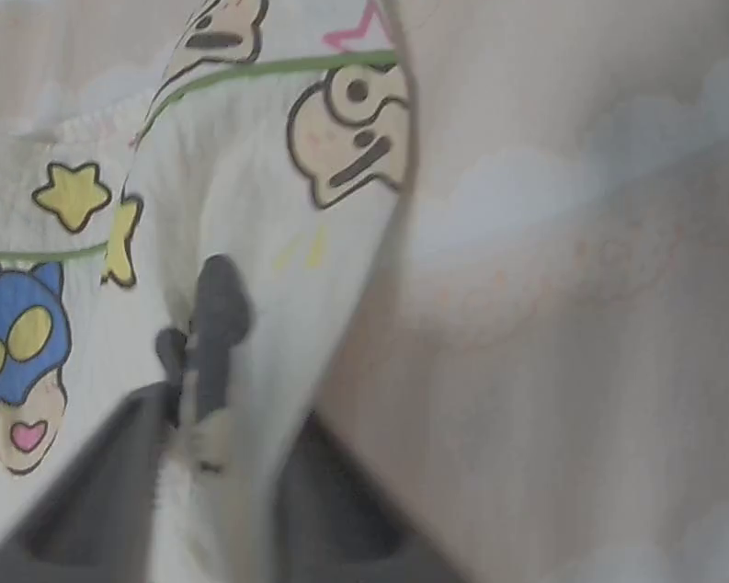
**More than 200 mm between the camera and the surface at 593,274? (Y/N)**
N

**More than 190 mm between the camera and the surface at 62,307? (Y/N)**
N

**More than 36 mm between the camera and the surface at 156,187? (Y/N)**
Y

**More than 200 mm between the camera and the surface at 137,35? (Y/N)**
N

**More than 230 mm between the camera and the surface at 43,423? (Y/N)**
N

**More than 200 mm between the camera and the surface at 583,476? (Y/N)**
N

